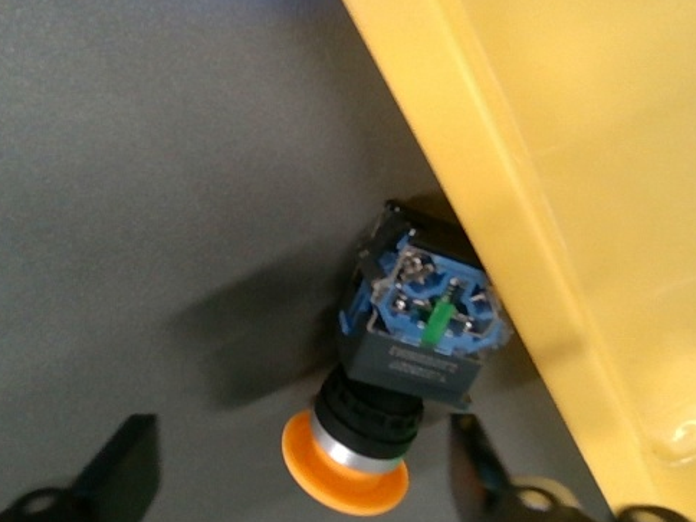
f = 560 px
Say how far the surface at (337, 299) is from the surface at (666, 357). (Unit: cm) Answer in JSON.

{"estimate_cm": 11.0}

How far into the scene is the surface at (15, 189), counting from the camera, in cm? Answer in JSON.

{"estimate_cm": 13.2}

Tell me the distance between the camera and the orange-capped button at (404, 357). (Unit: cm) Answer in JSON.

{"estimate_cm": 13.0}

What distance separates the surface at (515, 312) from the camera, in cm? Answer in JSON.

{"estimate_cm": 14.0}

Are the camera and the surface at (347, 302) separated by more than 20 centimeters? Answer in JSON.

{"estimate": false}

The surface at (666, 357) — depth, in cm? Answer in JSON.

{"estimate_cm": 18.2}

